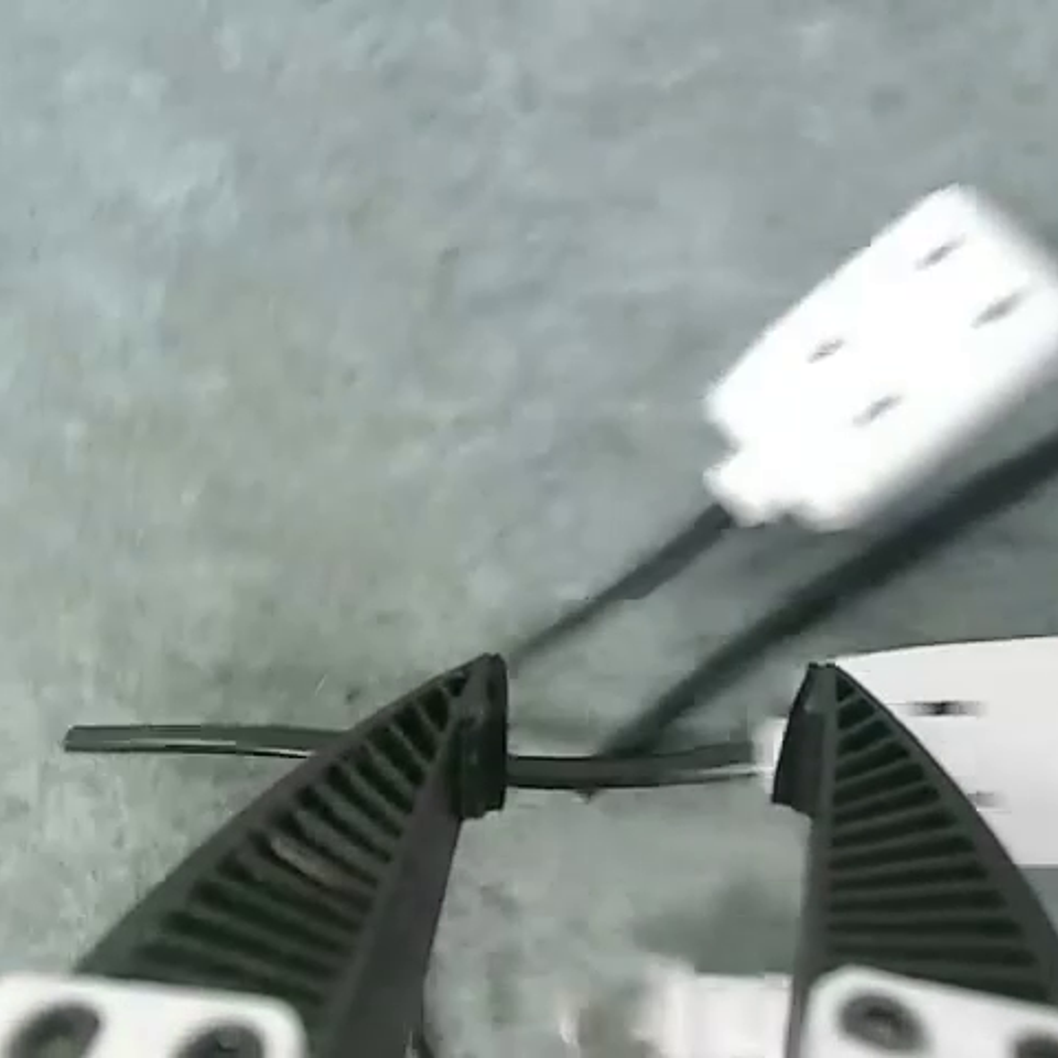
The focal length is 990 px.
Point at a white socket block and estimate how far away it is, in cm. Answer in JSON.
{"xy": [893, 355], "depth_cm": 14.7}
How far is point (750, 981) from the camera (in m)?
0.156
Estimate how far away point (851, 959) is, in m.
0.083
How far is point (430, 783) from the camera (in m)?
0.105
